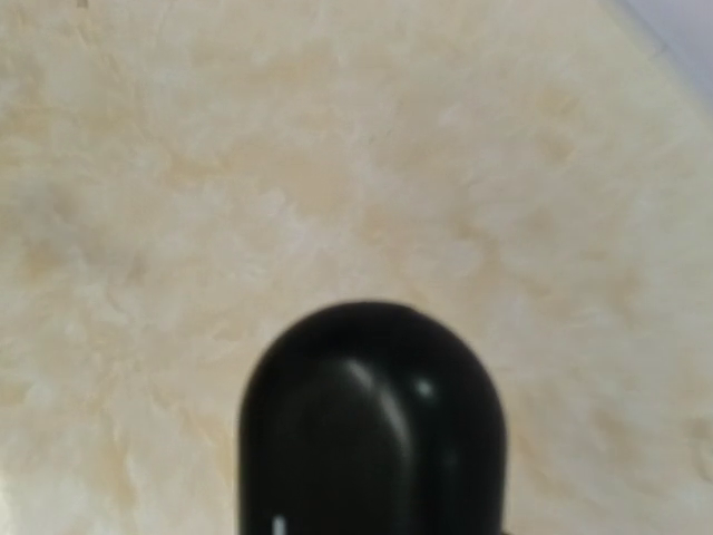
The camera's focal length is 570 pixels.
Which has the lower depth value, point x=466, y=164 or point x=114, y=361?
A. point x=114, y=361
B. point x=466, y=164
A. point x=114, y=361
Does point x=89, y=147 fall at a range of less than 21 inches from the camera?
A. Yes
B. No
A. Yes
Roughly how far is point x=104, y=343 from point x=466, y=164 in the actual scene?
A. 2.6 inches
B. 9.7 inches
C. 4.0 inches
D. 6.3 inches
B. 9.7 inches
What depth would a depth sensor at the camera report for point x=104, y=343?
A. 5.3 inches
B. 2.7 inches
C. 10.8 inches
C. 10.8 inches
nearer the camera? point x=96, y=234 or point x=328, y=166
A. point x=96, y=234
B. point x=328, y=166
A. point x=96, y=234
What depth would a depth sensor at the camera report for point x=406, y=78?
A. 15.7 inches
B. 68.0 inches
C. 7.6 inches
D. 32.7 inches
A. 15.7 inches
